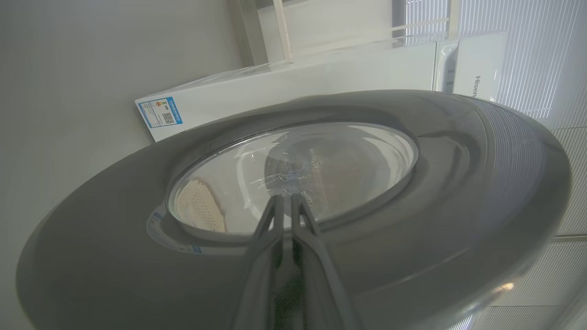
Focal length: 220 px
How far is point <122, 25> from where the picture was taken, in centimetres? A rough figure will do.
around 55 centimetres
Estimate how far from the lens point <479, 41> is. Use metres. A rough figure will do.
around 0.38 metres
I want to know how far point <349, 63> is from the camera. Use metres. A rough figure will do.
around 0.42 metres
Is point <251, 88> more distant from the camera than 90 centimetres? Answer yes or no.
no
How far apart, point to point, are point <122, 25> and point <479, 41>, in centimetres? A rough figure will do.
around 81 centimetres
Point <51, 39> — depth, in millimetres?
around 401 millimetres
